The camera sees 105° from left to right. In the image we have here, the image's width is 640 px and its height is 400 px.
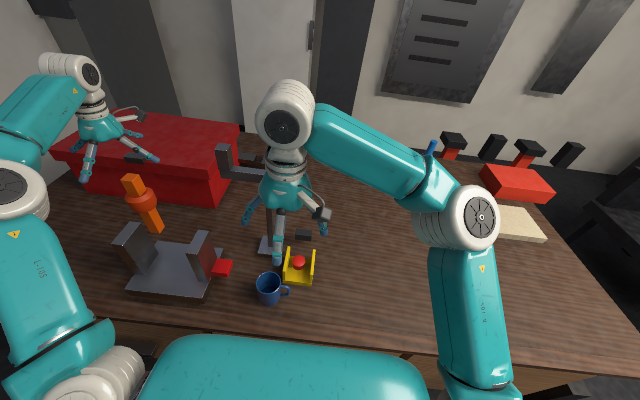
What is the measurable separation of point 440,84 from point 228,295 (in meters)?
3.212

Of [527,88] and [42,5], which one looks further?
[527,88]

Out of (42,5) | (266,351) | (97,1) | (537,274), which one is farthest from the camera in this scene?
(97,1)

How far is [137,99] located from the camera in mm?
2613

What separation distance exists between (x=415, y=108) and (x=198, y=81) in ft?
9.708

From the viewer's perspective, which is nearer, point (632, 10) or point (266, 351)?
point (266, 351)

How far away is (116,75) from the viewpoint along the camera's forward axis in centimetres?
231.8

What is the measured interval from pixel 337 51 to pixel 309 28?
17.22 inches

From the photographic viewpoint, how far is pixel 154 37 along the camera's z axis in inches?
108.06

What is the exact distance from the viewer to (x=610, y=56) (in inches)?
110.32

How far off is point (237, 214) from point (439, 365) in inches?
42.54

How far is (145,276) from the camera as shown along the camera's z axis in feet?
3.028

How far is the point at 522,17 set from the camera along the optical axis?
103.23 inches

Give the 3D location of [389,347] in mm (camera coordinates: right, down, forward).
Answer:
(242, 514, 856)

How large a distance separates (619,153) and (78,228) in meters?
6.052

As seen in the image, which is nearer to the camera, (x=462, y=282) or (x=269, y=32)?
(x=462, y=282)

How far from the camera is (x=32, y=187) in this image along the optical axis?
1.174 feet

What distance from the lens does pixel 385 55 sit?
2950 millimetres

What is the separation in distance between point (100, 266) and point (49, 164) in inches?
74.25

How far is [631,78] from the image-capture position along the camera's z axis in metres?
2.936

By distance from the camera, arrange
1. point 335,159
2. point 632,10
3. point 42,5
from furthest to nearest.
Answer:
point 632,10 > point 42,5 > point 335,159

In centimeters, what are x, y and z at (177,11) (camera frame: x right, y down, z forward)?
(-162.1, -214.4, 279.6)

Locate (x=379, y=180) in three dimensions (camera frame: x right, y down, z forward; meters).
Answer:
(0.080, -0.026, 0.332)
